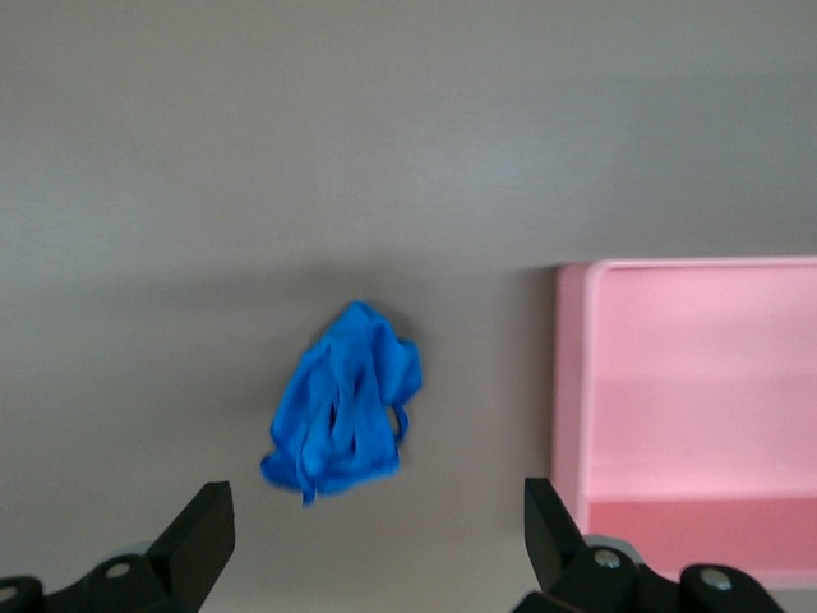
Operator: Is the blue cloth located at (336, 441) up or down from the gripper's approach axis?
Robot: down
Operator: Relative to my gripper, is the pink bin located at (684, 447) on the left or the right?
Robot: right
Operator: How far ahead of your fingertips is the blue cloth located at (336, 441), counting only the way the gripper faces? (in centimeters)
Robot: 21.3
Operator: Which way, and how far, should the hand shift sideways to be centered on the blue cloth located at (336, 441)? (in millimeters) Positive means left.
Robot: 46
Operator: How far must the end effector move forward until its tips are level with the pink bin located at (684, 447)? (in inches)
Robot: 9.8
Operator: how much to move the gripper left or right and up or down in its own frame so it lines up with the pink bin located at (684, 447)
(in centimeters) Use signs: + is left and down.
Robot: -25.0, 9.1
